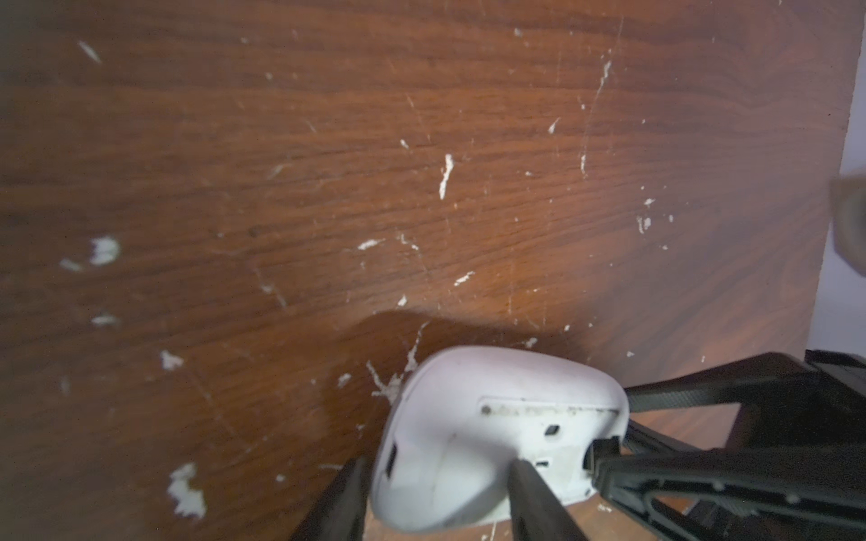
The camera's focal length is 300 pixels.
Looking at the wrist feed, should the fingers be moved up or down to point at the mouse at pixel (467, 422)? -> up
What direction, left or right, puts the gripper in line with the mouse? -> right
